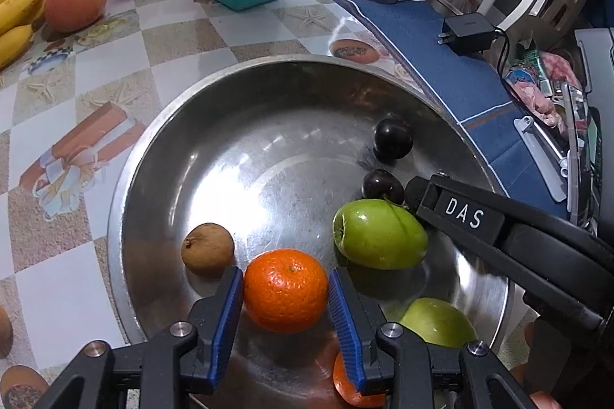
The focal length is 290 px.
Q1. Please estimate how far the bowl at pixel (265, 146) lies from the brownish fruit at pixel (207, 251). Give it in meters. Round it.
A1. 0.08

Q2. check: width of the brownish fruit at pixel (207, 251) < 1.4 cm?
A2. no

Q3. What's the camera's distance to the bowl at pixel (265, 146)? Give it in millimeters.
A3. 185

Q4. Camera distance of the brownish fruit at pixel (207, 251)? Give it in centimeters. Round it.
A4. 13

